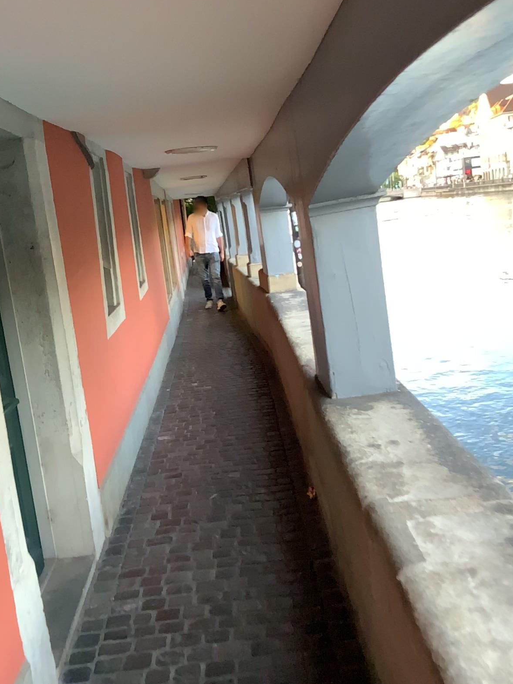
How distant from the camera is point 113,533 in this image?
3.46 metres

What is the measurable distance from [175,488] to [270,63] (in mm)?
2538

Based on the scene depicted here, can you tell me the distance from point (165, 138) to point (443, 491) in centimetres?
291

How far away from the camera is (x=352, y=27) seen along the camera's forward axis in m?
1.51

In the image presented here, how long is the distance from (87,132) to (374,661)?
2797mm

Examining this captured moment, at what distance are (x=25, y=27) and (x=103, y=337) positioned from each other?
263 centimetres

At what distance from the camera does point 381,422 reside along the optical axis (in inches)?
104

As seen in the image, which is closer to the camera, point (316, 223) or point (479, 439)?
point (479, 439)

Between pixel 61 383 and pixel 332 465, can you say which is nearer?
pixel 332 465

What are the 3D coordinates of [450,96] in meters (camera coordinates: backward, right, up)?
(-1.56, 0.44, 0.56)

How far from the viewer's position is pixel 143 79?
231 cm

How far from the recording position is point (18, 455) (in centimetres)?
224

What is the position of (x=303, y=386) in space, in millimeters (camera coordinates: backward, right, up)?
(-3680, 246, -237)

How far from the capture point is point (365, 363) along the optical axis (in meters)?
3.02

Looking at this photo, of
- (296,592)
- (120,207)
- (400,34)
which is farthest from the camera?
(120,207)

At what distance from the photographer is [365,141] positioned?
207 cm

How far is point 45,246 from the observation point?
9.80ft

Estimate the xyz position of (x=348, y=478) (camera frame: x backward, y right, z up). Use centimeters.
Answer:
(-226, 30, -44)

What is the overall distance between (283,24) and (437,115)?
466 mm

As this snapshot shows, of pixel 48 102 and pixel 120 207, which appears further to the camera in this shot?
pixel 120 207

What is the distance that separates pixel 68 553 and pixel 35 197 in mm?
1583

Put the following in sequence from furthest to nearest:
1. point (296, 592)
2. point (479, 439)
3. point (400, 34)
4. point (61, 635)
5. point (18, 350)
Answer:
point (18, 350), point (296, 592), point (61, 635), point (479, 439), point (400, 34)

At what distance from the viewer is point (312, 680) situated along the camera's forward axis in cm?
223
